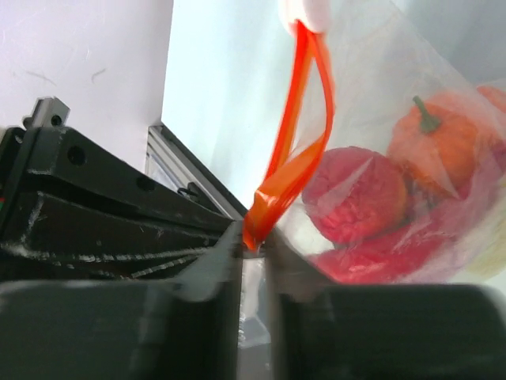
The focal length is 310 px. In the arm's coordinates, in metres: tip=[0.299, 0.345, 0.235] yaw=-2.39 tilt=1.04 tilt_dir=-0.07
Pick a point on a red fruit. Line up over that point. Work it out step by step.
Red fruit: at (356, 194)
Spot straight below the gripper: (364, 196)
Gap right in the image ≈ -0.006 m
Gap up in the image ≈ 0.001 m
Image right, in the arm's axes = (cos(yaw), sin(yaw)) = (cos(-2.39), sin(-2.39)) = (-0.731, -0.683)
Image up, in the arm's axes = (-sin(yaw), cos(yaw)) = (0.683, -0.731)
Move = gap right × image right + gap up × image up = -0.006 × (-0.731, -0.683) + 0.001 × (0.683, -0.731) = (0.005, 0.003) m
New position = tip + move = (0.299, 0.345) + (0.005, 0.003) = (0.304, 0.348) m
Distance to move = √(0.005² + 0.003²) = 0.006 m
Lined up already (within 0.02 m)? 0.006 < 0.02, so yes
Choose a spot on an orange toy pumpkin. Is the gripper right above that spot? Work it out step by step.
Orange toy pumpkin: at (439, 140)
Spot straight below the gripper: (364, 196)
Gap right in the image ≈ 0.021 m
Gap up in the image ≈ 0.036 m
Image right, in the arm's axes = (cos(yaw), sin(yaw)) = (cos(-2.39), sin(-2.39)) = (-0.731, -0.683)
Image up, in the arm's axes = (-sin(yaw), cos(yaw)) = (0.683, -0.731)
Move = gap right × image right + gap up × image up = 0.021 × (-0.731, -0.683) + 0.036 × (0.683, -0.731) = (0.009, -0.041) m
New position = tip + move = (0.299, 0.345) + (0.009, -0.041) = (0.308, 0.304) m
Distance to move = √(0.009² + (-0.041)²) = 0.042 m
Lined up (within 0.02 m)? 0.042 ≥ 0.02, so no
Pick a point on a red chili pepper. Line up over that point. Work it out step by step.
Red chili pepper: at (383, 259)
Spot straight below the gripper: (364, 196)
Gap right in the image ≈ 0.015 m
Gap up in the image ≈ -0.043 m
Image right, in the arm's axes = (cos(yaw), sin(yaw)) = (cos(-2.39), sin(-2.39)) = (-0.731, -0.683)
Image up, in the arm's axes = (-sin(yaw), cos(yaw)) = (0.683, -0.731)
Move = gap right × image right + gap up × image up = 0.015 × (-0.731, -0.683) + (-0.043) × (0.683, -0.731) = (-0.040, 0.021) m
New position = tip + move = (0.299, 0.345) + (-0.040, 0.021) = (0.259, 0.366) m
Distance to move = √((-0.040)² + 0.021²) = 0.045 m
Lined up already (within 0.02 m)? 0.045 ≥ 0.02, so no
